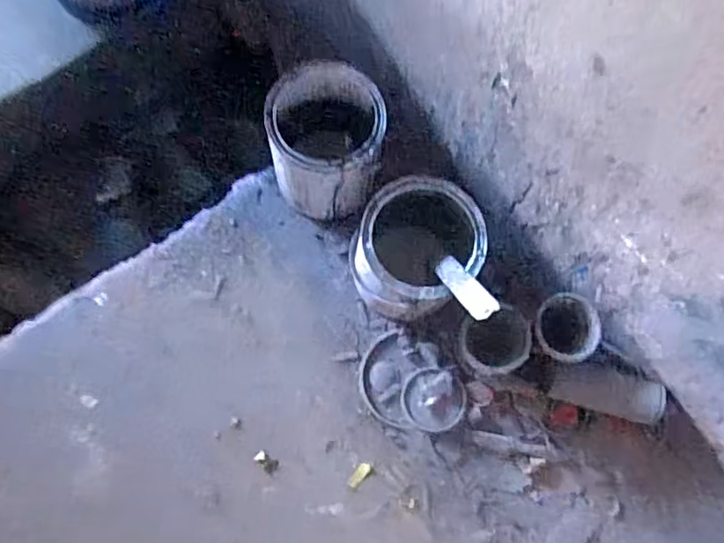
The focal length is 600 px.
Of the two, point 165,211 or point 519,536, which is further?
point 165,211

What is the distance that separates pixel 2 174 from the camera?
1.157 metres

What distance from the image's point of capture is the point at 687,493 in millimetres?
941

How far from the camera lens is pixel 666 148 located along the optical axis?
583 mm

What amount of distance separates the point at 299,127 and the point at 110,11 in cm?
43.4

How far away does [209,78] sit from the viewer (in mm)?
1220

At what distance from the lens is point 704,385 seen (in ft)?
2.650

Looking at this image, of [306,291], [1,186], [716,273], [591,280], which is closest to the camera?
[716,273]

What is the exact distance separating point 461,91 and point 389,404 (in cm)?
48.3

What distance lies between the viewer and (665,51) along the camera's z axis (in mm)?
509

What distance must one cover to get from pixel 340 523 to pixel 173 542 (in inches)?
10.01

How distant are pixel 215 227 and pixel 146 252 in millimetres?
121

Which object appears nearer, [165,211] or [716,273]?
[716,273]

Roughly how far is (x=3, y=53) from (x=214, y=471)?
0.964 m

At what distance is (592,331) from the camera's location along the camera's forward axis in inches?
33.79

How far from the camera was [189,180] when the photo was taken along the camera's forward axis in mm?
1295

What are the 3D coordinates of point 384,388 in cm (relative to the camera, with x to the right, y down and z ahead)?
(3.6, 18.6, 95.1)

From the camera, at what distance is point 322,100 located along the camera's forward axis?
3.075 ft

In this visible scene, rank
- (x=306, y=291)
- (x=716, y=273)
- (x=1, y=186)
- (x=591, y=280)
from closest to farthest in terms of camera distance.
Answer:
(x=716, y=273) → (x=591, y=280) → (x=306, y=291) → (x=1, y=186)

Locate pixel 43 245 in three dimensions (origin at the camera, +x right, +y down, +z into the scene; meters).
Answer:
(-0.656, -0.054, 1.231)

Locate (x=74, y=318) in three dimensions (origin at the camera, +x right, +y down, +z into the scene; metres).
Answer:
(-0.467, 0.077, 0.971)

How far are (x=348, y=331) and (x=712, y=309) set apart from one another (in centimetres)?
51.2

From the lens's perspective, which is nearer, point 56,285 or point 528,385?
point 528,385
